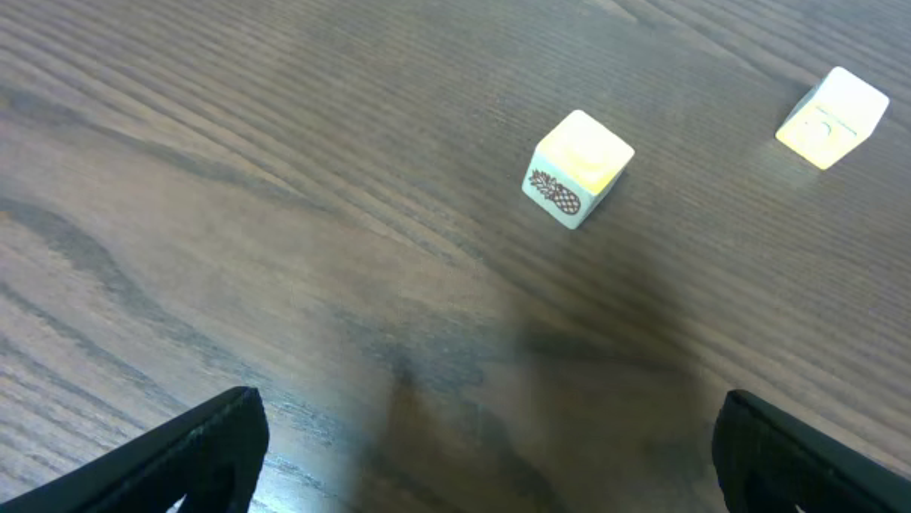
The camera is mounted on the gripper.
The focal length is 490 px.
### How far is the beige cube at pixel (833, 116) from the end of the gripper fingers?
22.0 centimetres.

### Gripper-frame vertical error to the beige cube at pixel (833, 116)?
2.7 centimetres up.

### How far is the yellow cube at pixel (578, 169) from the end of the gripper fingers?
11.1 centimetres.

